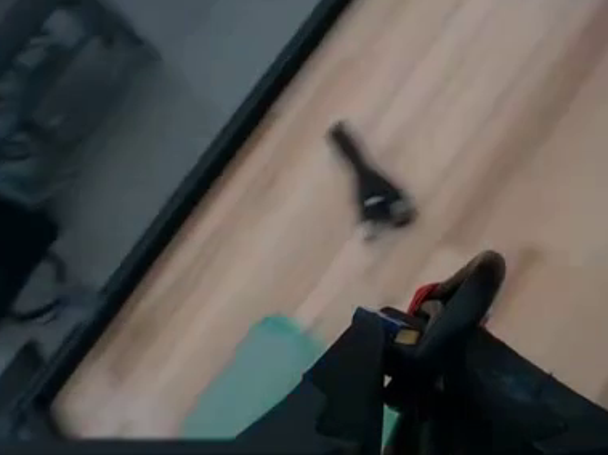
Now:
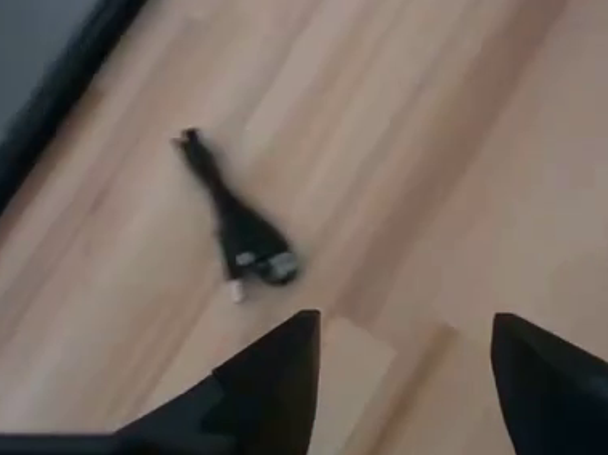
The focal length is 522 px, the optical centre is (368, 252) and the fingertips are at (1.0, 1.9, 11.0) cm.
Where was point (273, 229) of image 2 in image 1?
[395, 189]
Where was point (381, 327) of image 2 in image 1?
[477, 252]
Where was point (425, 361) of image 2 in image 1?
[515, 276]
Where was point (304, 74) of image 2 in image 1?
[425, 81]
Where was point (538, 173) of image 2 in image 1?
out of view
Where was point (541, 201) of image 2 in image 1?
out of view
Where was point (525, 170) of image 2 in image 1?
[604, 126]
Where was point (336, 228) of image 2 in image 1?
[444, 185]
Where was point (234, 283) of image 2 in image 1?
[365, 227]
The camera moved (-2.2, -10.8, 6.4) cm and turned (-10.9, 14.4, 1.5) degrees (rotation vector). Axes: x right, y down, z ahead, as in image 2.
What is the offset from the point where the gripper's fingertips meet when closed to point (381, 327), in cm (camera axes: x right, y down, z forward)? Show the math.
In image 1: (477, 252)
Lens distortion: small
Without the rotation = (477, 252) rotated by (10.9, -14.4, -1.5) degrees = (343, 151)
Shift in y = 151 − 327 = -176 px
Pixels from centre = 151 − 252 = -101 px
Depth = (focal length × move down − pixels from centre × move ahead) / shift = (522 × (-10.8) − (-101) × 6.4) / (-176) = (-5637.6 − (-646.4)) / (-176) = -4991.2 / (-176) = 28.4 cm
Right of the camera = (x − centre x) × depth / focal length = (381 − 368) × 28.4 / 522 = 0.7 cm
Down from the camera = (y − centre y) × depth / focal length = (327 − 252) × 28.4 / 522 = 4.1 cm
Offset = (right, down, depth) − fingertips = (0.7, 4.1, 28.4) − (1.0, 1.9, 11.0) = (-0.3, 2.2, 17.4) cm
Would closing now pinch that exact spot? no
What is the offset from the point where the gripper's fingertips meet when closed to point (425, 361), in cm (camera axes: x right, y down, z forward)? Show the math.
In image 1: (515, 276)
Lens distortion: small
Without the rotation = (515, 276) rotated by (10.9, -14.4, -1.5) degrees = (380, 175)
Shift in y = 175 − 361 = -186 px
Pixels from centre = 175 − 252 = -77 px
Depth = (focal length × move down − pixels from centre × move ahead) / shift = (522 × (-10.8) − (-77) × 6.4) / (-186) = (-5637.6 − (-492.8)) / (-186) = -5144.8 / (-186) = 27.7 cm
Right of the camera = (x − centre x) × depth / focal length = (425 − 368) × 27.7 / 522 = 3.0 cm
Down from the camera = (y − centre y) × depth / focal length = (361 − 252) × 27.7 / 522 = 5.8 cm
Offset = (right, down, depth) − fingertips = (3.0, 5.8, 27.7) − (1.0, 1.9, 11.0) = (2.0, 3.9, 16.7) cm
Would closing now pinch that exact spot? no
